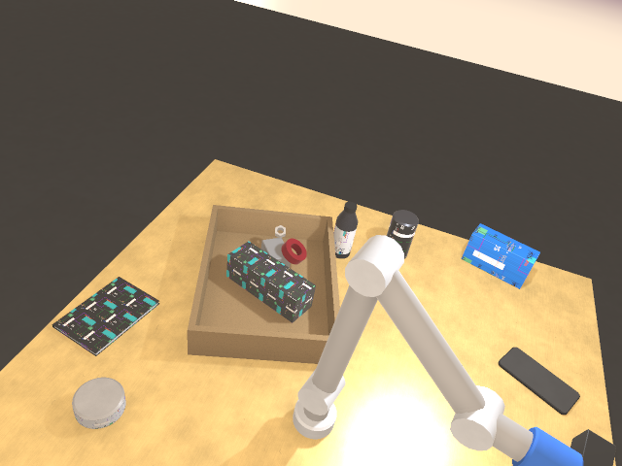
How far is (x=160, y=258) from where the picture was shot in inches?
48.92

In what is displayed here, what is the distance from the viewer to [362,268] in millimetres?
679

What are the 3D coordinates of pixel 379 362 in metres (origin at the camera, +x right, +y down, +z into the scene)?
(0.143, 0.270, 1.100)

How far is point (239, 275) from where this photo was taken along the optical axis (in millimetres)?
1188

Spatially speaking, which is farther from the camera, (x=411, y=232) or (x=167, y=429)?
(x=411, y=232)

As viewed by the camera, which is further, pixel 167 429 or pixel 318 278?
pixel 318 278

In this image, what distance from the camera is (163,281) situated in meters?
1.19

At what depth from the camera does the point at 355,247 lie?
137.9cm

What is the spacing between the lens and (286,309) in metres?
1.14

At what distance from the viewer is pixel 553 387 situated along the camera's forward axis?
110.5 centimetres

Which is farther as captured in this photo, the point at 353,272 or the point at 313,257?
the point at 313,257

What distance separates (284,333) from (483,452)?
0.43 meters

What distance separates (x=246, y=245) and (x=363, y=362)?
1.223 feet

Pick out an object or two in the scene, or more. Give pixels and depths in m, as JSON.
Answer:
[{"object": "book", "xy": [106, 316], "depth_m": 1.079}, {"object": "phone", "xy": [539, 381], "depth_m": 1.114}, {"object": "box", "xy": [500, 255], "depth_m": 1.332}]

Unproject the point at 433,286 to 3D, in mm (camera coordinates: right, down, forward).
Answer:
(304, 133, 1305)

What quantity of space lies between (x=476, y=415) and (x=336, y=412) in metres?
0.32

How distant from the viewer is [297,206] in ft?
4.86

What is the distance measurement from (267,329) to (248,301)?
0.09 m
